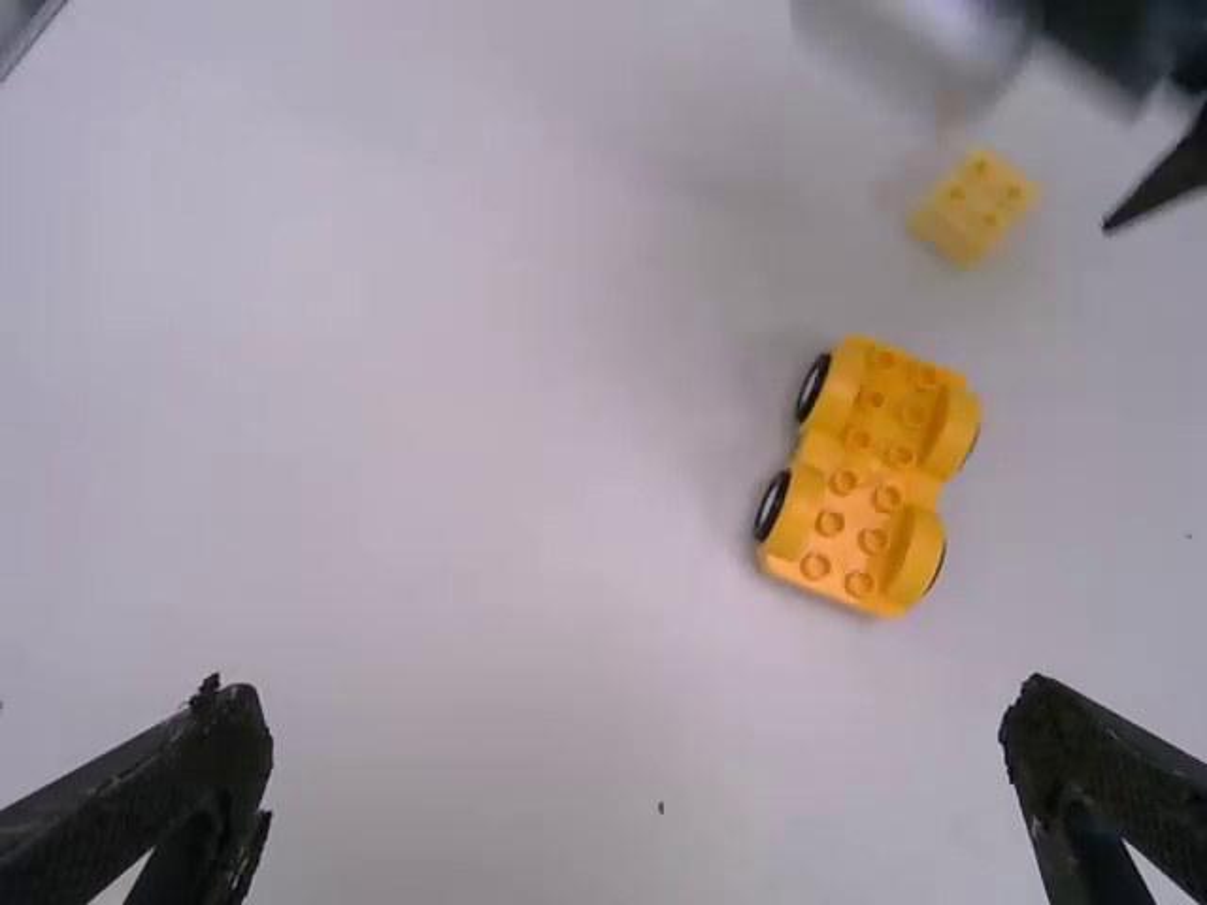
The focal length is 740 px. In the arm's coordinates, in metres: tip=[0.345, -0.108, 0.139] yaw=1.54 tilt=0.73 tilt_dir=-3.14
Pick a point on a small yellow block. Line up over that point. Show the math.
Small yellow block: pixel (975, 208)
Spot straight below the gripper: (637, 689)
Offset right in the image ≈ 0.135 m
Offset up in the image ≈ 0.179 m
Image right, in the arm's axes = (cos(yaw), sin(yaw)) = (cos(1.54), sin(1.54)) = (0.031, 1.000)
Image up, in the arm's axes = (-sin(yaw), cos(yaw)) = (-1.000, 0.031)
Move = offset right · image right + offset up · image up = 0.135 · (0.031, 1.000) + 0.179 · (-1.000, 0.031) = (-0.175, 0.141) m
New position = tip + move = (0.345, -0.108) + (-0.175, 0.141) = (0.170, 0.033) m
Distance to move = √((-0.175)² + 0.141²) = 0.225 m
Lined up before moving (within 0.02 m)? 0.225 ≥ 0.02, so no
